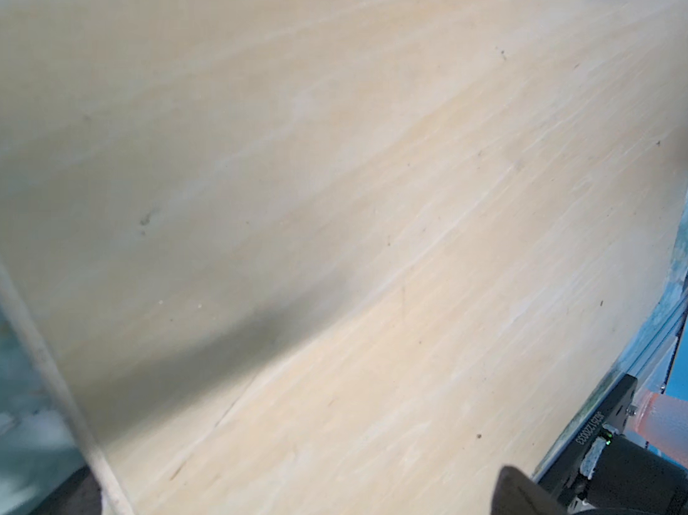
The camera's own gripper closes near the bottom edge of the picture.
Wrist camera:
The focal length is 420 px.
To be in line with the board @ (318, 224), the fingertips should slide 8 mm to the right.
Aiming the end effector at the board @ (318, 224) requires, in the camera image, a move up.
